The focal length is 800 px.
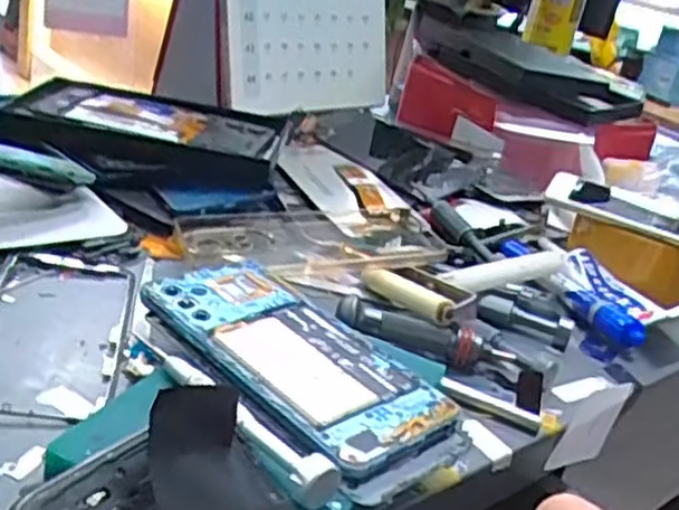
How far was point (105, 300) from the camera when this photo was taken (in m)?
0.43

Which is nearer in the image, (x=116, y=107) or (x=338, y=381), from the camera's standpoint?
(x=338, y=381)

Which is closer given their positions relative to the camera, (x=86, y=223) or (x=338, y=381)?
(x=338, y=381)

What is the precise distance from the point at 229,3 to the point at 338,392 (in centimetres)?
41.6

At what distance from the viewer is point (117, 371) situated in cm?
37.6

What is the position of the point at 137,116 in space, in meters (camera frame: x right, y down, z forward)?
(-0.148, -0.101, 0.593)

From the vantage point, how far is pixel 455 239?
0.57 meters

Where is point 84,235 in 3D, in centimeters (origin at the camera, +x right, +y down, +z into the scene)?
(-15.1, -1.2, 47.7)

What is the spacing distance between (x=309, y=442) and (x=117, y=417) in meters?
0.08

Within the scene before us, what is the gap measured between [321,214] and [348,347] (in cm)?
19.5

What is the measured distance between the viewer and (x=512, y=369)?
44.1 cm

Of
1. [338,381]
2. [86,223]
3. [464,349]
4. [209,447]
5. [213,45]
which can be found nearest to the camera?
[209,447]

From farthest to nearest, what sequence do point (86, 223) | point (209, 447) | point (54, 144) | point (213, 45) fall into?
1. point (213, 45)
2. point (54, 144)
3. point (86, 223)
4. point (209, 447)

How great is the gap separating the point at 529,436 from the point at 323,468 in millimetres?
143

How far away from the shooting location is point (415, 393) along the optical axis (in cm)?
35.7

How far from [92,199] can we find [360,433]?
0.906 feet

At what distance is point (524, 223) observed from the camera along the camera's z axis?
64.6 centimetres

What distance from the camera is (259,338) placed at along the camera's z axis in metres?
0.38

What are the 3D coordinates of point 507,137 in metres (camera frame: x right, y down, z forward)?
(0.151, -0.106, 0.718)

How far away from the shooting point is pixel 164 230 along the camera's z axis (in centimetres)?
51.1

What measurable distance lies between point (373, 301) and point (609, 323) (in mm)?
149

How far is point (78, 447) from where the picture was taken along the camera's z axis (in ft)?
0.99
